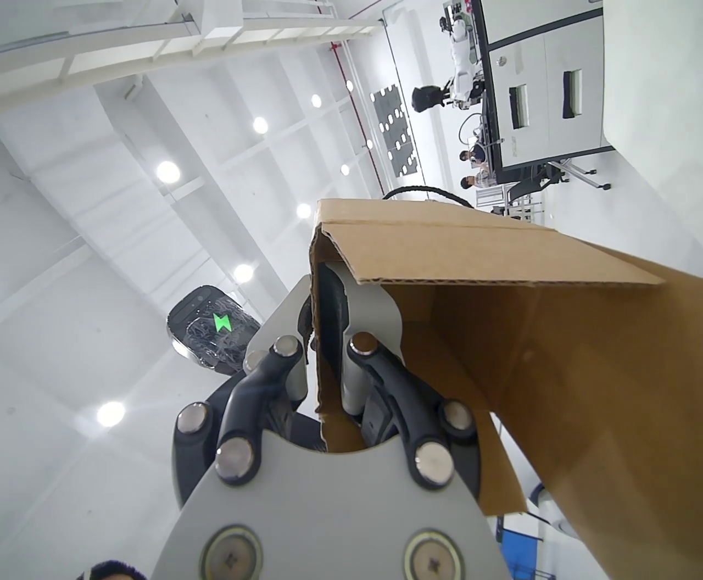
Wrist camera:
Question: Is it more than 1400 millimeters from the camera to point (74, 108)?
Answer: yes

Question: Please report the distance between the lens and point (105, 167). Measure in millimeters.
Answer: around 2699 millimeters

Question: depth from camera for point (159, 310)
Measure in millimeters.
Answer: around 2993 millimeters

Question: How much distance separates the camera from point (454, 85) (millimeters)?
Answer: around 1829 millimeters

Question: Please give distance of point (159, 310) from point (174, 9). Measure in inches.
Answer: around 159.9 inches

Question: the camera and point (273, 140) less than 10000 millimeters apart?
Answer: yes

